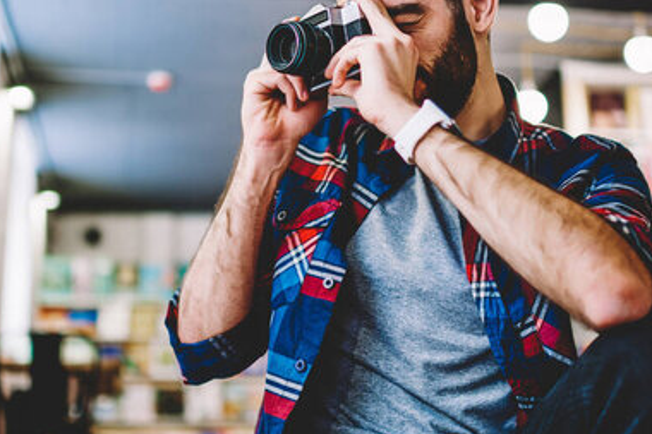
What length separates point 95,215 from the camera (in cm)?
854

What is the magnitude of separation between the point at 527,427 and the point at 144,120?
19.1ft

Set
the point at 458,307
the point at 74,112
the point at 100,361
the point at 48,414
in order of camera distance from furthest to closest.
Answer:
the point at 100,361 → the point at 74,112 → the point at 48,414 → the point at 458,307

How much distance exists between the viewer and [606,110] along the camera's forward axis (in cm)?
498

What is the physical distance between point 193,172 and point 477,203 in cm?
677

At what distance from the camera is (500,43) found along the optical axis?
5.06 meters

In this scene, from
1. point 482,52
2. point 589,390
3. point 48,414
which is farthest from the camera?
point 48,414

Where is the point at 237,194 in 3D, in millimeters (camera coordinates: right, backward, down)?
(-112, -1106, -28)

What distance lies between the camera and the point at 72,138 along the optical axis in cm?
673

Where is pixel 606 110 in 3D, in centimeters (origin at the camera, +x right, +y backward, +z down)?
(159, -498, -60)

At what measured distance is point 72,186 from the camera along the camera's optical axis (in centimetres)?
791

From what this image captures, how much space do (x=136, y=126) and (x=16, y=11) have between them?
1.78 metres

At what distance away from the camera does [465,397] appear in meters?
0.98

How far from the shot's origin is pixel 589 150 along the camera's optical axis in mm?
1110

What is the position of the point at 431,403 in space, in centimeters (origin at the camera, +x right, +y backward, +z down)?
(12, -97, 21)

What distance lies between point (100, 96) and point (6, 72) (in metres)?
0.72

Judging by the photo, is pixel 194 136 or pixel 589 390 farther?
pixel 194 136

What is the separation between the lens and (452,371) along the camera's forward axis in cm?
99

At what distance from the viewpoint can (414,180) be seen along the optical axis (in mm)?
1134

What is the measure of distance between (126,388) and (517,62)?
4363 mm

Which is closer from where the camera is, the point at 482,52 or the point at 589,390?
the point at 589,390

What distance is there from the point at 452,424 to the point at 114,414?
6908 mm
